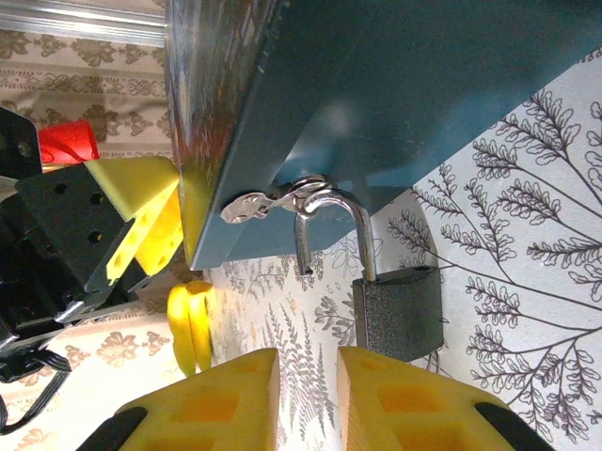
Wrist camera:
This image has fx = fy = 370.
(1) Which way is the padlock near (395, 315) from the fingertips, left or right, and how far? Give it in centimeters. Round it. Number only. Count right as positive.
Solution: 3
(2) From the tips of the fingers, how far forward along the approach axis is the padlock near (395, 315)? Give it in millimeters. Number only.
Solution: 25
